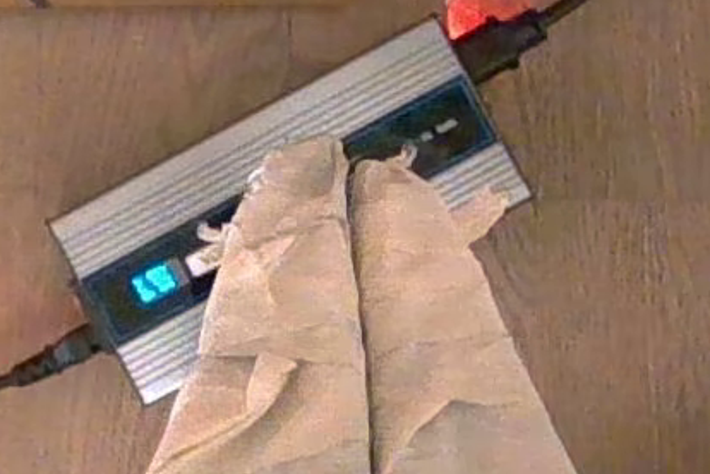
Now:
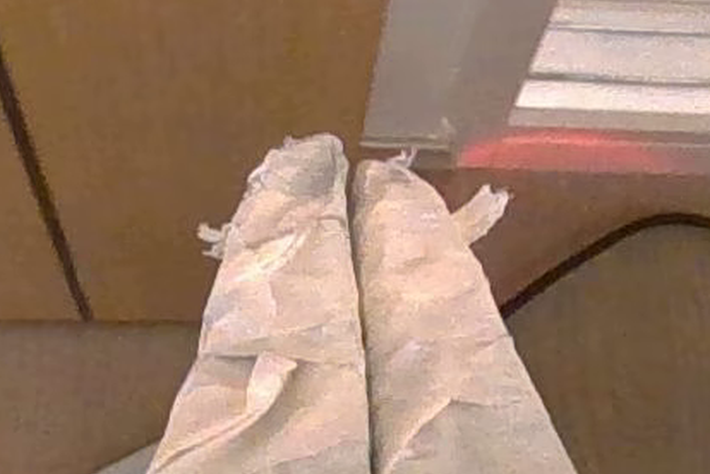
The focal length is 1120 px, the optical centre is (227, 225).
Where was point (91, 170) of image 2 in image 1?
out of view
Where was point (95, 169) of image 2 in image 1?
out of view
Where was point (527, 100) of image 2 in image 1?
out of view
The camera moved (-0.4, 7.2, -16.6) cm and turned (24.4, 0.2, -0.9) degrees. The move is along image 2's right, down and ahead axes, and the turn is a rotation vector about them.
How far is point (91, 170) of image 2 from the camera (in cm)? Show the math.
In image 1: out of view, so can't triangulate
Estimated depth ≈ 54.8 cm
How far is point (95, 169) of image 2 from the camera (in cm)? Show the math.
In image 1: out of view, so can't triangulate
Estimated depth ≈ 54.5 cm
